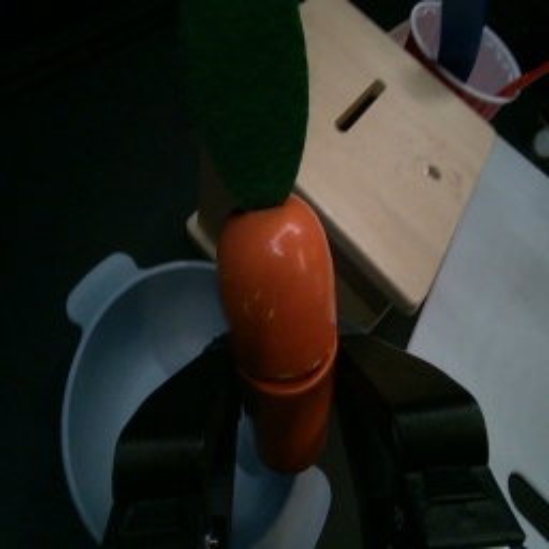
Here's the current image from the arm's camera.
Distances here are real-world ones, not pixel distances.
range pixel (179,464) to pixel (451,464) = 6 cm
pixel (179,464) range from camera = 7 cm
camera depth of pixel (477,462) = 7 cm
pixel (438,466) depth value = 7 cm
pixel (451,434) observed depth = 7 cm
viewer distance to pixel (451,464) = 7 cm
